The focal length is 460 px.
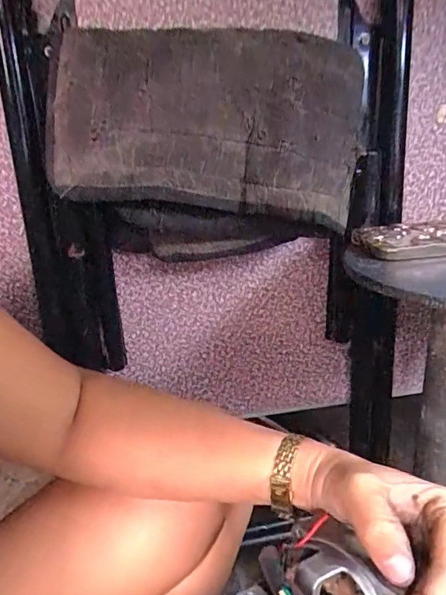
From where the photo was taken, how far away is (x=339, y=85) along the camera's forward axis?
1.318ft

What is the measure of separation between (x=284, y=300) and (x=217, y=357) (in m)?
0.103

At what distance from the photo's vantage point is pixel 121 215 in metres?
0.395

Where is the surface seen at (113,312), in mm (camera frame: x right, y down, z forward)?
(-117, 16, 492)

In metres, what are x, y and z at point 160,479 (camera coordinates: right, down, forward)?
(-0.045, 0.133, 0.336)

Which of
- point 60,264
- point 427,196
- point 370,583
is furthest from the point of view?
point 427,196

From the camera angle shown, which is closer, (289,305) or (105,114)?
(105,114)

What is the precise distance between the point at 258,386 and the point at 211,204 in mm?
259

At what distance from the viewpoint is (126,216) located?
394mm

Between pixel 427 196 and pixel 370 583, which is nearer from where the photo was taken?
pixel 370 583

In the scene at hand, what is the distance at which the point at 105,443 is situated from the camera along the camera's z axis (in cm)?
34.3

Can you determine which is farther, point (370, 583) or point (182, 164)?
point (182, 164)

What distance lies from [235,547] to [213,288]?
256mm

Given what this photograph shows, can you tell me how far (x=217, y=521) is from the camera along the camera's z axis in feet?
1.280

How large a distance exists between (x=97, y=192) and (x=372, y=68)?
1.080 ft

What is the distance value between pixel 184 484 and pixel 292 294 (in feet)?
0.877

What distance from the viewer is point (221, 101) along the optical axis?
376 mm

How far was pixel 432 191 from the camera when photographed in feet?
1.695

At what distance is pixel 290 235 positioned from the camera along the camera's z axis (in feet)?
1.357

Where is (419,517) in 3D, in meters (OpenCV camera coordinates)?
(0.106, 0.119, 0.248)

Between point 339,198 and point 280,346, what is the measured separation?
0.215m

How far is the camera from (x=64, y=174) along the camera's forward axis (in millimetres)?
379

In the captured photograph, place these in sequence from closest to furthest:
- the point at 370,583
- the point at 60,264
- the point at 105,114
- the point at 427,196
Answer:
1. the point at 370,583
2. the point at 105,114
3. the point at 60,264
4. the point at 427,196
